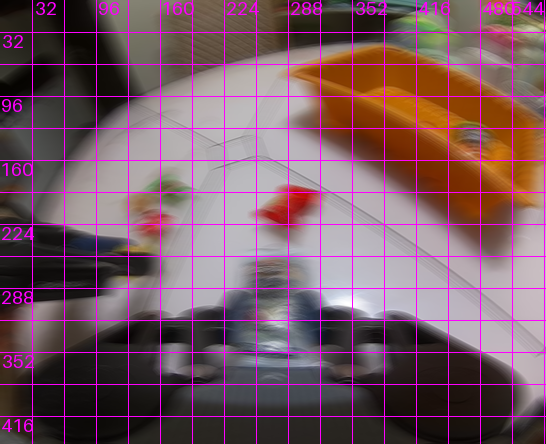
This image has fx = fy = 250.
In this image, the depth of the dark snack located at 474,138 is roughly 21.0 cm.
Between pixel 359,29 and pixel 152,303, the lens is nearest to pixel 152,303.
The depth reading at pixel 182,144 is 31.6 cm.
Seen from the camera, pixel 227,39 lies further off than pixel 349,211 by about 63.5 cm.
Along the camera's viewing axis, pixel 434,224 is 19.0 cm out.
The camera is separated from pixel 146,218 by 22.1 cm.
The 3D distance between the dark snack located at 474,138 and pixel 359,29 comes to 134.2 cm.
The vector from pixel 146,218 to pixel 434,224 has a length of 26.1 cm.
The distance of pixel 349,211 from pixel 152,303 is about 18.6 cm.
